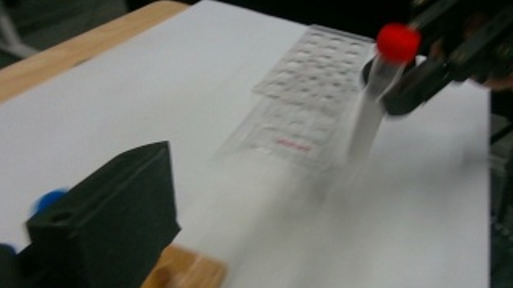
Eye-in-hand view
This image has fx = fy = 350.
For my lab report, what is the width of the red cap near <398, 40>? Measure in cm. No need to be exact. 2 centimeters
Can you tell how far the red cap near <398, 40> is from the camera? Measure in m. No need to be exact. 0.18 meters
